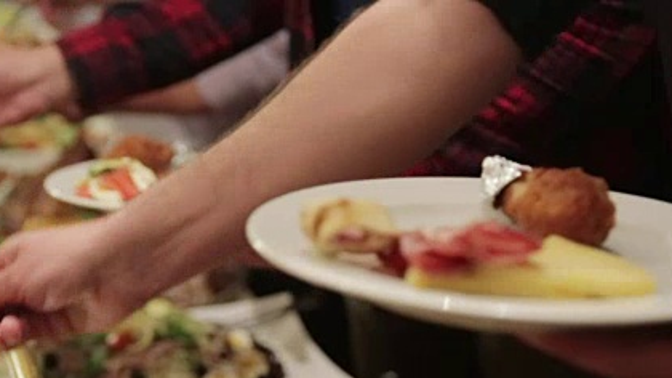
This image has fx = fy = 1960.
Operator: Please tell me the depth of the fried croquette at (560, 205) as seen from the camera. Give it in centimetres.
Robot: Approx. 101.1cm.
